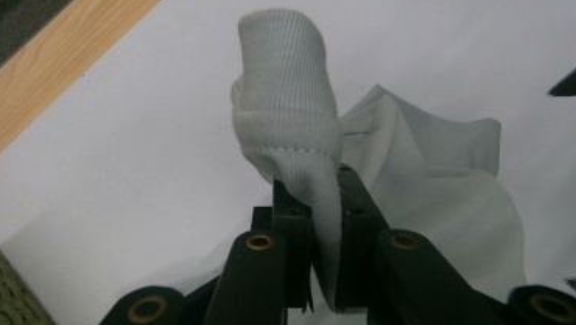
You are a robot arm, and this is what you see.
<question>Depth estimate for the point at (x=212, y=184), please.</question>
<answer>About 31.8 centimeters.</answer>
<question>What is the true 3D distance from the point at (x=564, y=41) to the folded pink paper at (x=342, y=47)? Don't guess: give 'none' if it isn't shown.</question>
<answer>none</answer>
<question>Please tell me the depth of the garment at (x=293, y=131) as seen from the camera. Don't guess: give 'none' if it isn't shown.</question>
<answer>About 8.2 centimeters.</answer>
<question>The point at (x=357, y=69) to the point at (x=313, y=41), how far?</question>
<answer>About 25.9 centimeters.</answer>
